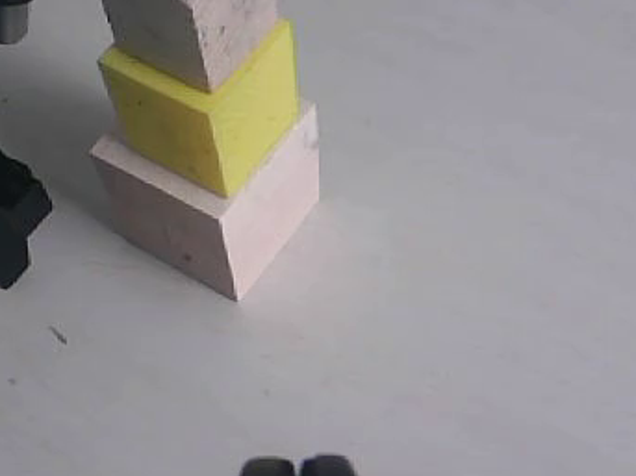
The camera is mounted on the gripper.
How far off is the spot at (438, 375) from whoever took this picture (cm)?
roughly 46.0 cm
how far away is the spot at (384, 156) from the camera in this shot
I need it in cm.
roughly 53.8 cm
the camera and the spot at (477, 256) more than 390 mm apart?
yes
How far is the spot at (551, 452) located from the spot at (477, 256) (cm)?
roughly 11.4 cm
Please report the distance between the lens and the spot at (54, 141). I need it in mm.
roughly 559 mm
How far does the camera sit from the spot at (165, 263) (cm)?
roughly 50.5 cm
